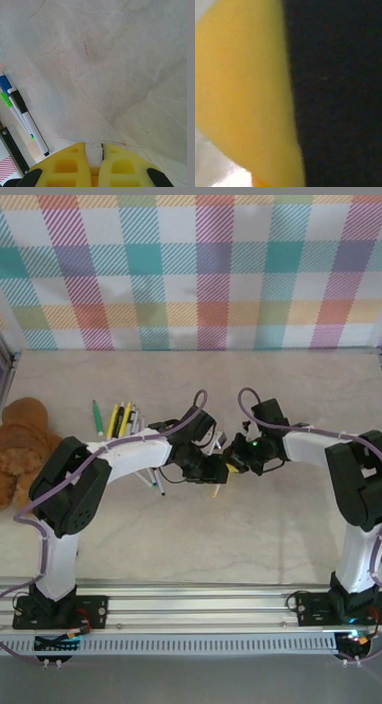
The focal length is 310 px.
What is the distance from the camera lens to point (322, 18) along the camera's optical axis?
0.133 ft

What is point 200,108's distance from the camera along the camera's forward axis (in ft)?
0.201

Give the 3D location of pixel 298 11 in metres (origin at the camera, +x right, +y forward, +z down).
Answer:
(0.001, 0.041, -0.011)

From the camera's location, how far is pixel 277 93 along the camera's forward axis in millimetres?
44

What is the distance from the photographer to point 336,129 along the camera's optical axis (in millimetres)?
42

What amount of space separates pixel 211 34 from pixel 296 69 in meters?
0.019

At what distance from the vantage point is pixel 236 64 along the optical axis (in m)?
0.048

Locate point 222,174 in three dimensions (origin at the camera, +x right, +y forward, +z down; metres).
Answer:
(-0.024, 0.107, 0.029)

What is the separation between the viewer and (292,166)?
0.045 m

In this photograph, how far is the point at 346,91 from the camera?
41 millimetres

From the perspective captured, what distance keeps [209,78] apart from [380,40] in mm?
31

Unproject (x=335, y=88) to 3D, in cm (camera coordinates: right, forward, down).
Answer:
(0.6, 4.1, -0.1)

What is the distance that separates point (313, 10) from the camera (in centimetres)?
4.1

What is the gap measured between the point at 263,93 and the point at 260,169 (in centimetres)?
1.3

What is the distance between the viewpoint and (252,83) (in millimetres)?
46

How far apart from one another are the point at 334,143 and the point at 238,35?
0.070 ft
